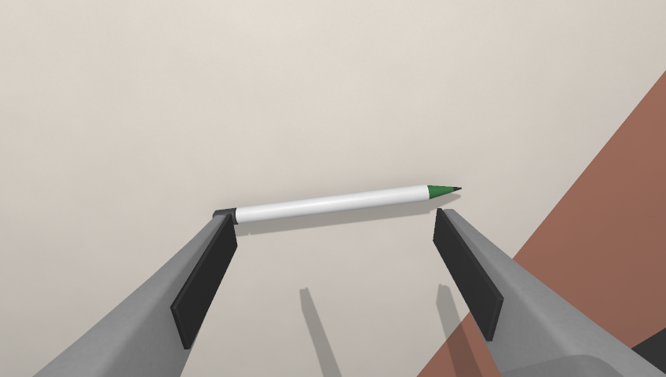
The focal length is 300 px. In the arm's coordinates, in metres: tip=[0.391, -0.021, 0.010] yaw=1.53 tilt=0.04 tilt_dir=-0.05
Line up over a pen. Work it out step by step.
Pen: at (335, 203)
Where the gripper would land: (333, 172)
Offset right in the picture ≈ 0.000 m
Offset up in the picture ≈ -0.012 m
Picture right, in the arm's axes = (cos(yaw), sin(yaw)) = (cos(1.53), sin(1.53)) = (0.041, 0.999)
Picture up, in the arm's axes = (-sin(yaw), cos(yaw)) = (-0.999, 0.041)
Move = offset right × picture right + offset up × picture up = 0.000 × (0.041, 0.999) + (-0.012) × (-0.999, 0.041) = (0.012, 0.000) m
Target = tip + move = (0.391, -0.021) + (0.012, 0.000) = (0.403, -0.021) m
Length of the move = √(0.012² + 0.000²) = 0.012 m
Lined up to begin with (within 0.02 m)? 0.012 < 0.02, so yes
